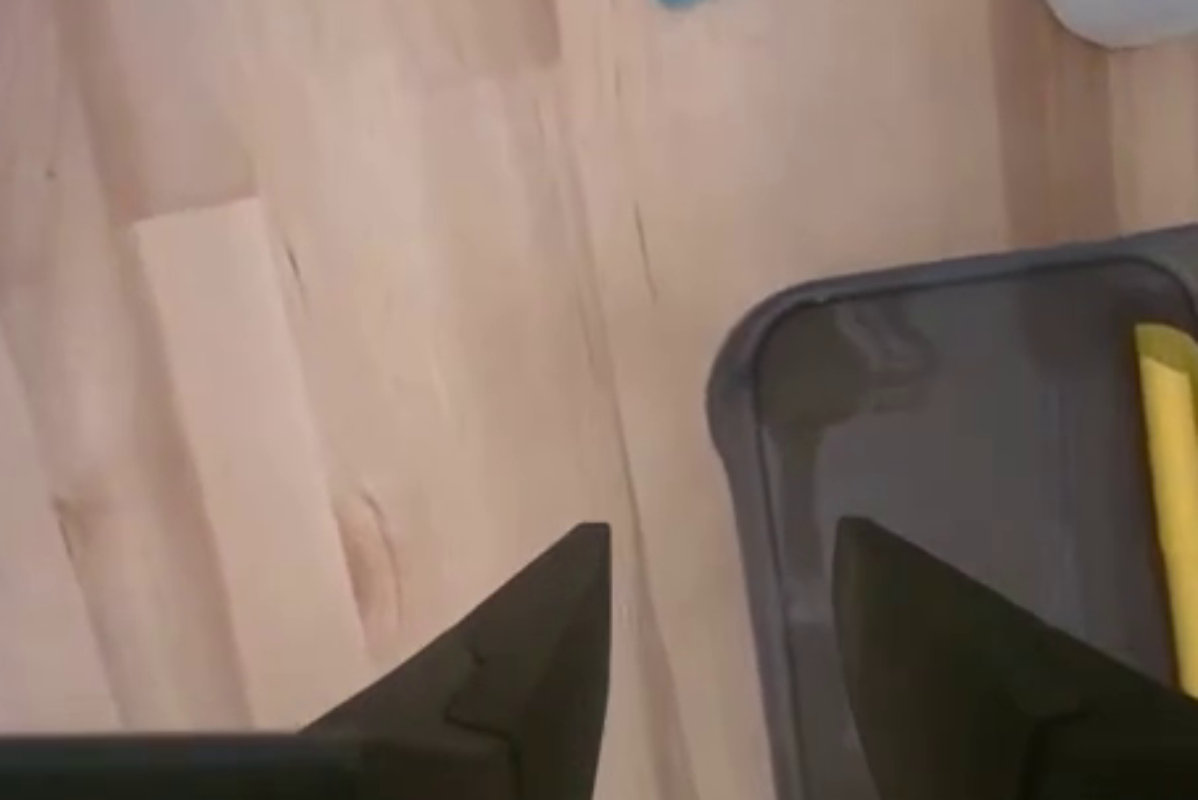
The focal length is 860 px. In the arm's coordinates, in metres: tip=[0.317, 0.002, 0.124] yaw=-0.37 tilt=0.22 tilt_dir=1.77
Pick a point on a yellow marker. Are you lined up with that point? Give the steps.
Yellow marker: pixel (1183, 510)
Where the gripper would land: (742, 393)
Gap right in the picture ~ 0.117 m
Gap up in the picture ~ -0.028 m
Picture right, in the arm's axes = (cos(yaw), sin(yaw)) = (cos(-0.37), sin(-0.37)) = (0.932, -0.362)
Picture up, in the arm's axes = (-sin(yaw), cos(yaw)) = (0.362, 0.932)
Move = gap right * picture right + gap up * picture up = 0.117 * (0.932, -0.362) + (-0.028) * (0.362, 0.932) = (0.099, -0.068) m
New position = tip + move = (0.317, 0.002) + (0.099, -0.068) = (0.416, -0.066) m
Length of the move = sqrt(0.099**2 + (-0.068)**2) = 0.120 m
Lined up (within 0.02 m)? 0.120 >= 0.02, so no
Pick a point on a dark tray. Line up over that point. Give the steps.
Dark tray: pixel (998, 460)
Where the gripper would land: (742, 393)
Gap right in the picture ~ 0.071 m
Gap up in the picture ~ -0.017 m
Picture right, in the arm's axes = (cos(yaw), sin(yaw)) = (cos(-0.37), sin(-0.37)) = (0.932, -0.362)
Picture up, in the arm's axes = (-sin(yaw), cos(yaw)) = (0.362, 0.932)
Move = gap right * picture right + gap up * picture up = 0.071 * (0.932, -0.362) + (-0.017) * (0.362, 0.932) = (0.060, -0.042) m
New position = tip + move = (0.317, 0.002) + (0.060, -0.042) = (0.377, -0.040) m
Length of the move = sqrt(0.060**2 + (-0.042)**2) = 0.073 m
Lined up to begin with (within 0.02 m)? 0.073 >= 0.02, so no
